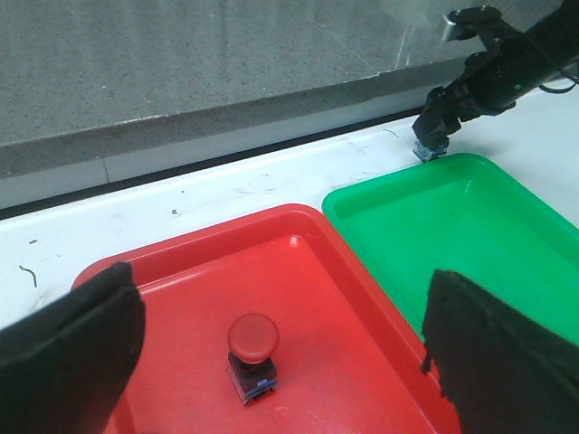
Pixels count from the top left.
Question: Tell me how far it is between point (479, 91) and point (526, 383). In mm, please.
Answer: roughly 493 millimeters

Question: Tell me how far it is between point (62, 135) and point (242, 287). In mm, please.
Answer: roughly 241 millimeters

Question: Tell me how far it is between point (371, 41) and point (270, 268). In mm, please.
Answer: roughly 418 millimeters

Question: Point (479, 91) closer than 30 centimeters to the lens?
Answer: no

